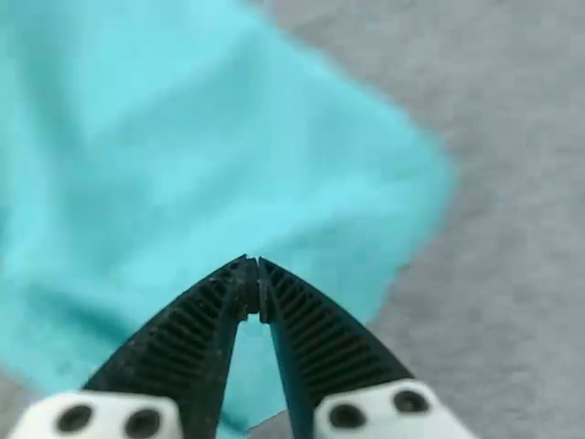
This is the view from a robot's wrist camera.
### I'd like the distance from the camera to pixel (330, 114). Roughly is fine.
195 mm

### Which sits further from the lens, pixel (558, 80) or the teal fabric seen at (182, 165)?
pixel (558, 80)

### whether pixel (31, 155) is farther from the viewer than pixel (260, 382)
(Y/N)
N

### Say which is nearer to the lens: pixel (447, 380) or pixel (108, 320).
pixel (108, 320)

